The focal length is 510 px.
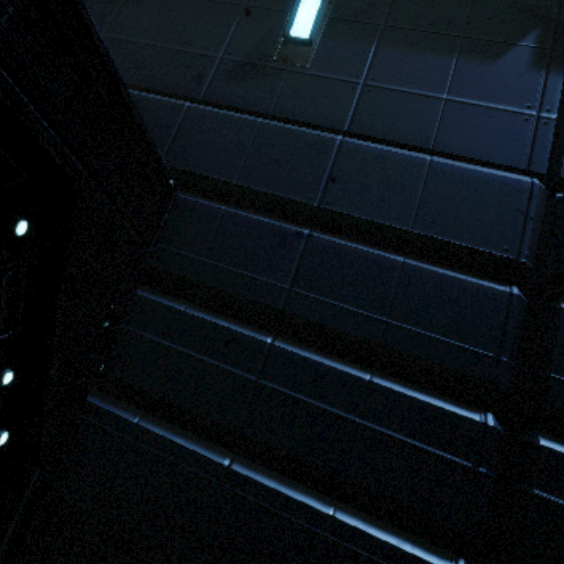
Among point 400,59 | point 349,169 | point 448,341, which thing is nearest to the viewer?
point 448,341

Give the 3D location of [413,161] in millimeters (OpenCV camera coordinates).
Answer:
(1077, -1029, 4450)

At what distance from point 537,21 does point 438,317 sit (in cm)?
318

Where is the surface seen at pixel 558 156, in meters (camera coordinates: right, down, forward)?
(2.33, -1.11, 4.77)

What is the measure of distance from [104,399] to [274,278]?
167 centimetres

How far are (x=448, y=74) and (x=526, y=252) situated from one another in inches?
74.6

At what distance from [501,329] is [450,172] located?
128cm

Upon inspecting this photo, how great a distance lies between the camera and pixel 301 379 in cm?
398

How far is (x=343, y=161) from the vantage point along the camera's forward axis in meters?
4.48

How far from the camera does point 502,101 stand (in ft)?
15.8

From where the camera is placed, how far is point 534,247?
426 cm

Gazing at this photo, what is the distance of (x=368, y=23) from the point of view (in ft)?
17.0

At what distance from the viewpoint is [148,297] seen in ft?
13.8

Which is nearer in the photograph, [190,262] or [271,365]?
[271,365]

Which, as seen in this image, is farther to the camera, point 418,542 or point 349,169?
point 349,169

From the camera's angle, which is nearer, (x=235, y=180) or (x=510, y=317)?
(x=510, y=317)

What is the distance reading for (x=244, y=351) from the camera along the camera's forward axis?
4.05 metres

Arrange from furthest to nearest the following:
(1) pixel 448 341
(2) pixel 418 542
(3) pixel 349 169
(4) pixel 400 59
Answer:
(4) pixel 400 59 → (3) pixel 349 169 → (1) pixel 448 341 → (2) pixel 418 542

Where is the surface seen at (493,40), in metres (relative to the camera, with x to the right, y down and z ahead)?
(1.98, -2.32, 5.02)

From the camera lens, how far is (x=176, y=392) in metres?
3.98

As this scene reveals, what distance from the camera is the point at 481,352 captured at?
4.00 m

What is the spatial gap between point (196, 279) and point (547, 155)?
313 centimetres

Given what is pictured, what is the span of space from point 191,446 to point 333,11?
14.6 feet
